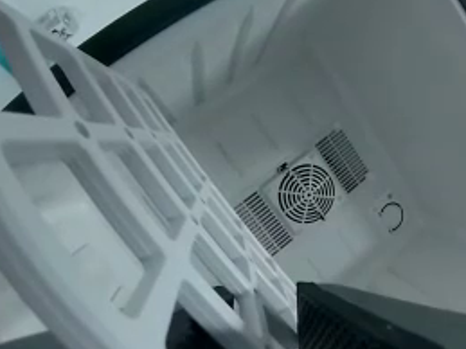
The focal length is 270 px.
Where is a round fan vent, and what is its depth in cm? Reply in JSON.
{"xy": [306, 191], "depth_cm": 36.4}
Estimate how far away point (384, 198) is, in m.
0.39
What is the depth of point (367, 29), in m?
0.27
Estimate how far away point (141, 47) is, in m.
0.13
